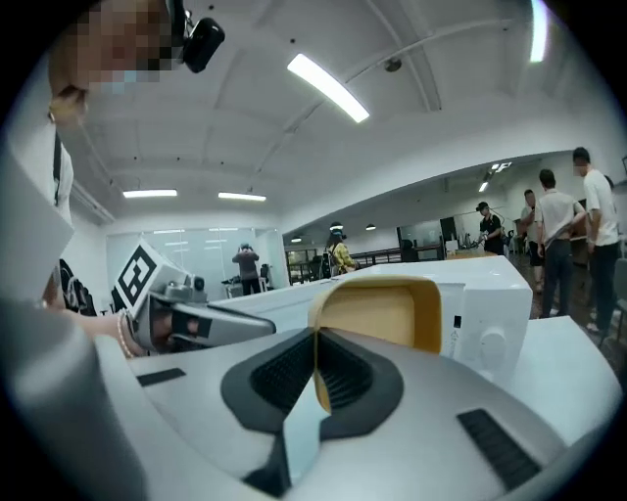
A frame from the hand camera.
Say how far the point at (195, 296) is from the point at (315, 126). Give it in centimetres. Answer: 353.7
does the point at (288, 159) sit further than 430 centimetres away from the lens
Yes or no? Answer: No.
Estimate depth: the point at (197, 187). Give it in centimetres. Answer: 346.6
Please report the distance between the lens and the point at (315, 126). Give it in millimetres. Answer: 2495
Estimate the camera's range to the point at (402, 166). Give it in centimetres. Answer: 228.5
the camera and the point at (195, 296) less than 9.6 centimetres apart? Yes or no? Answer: No.
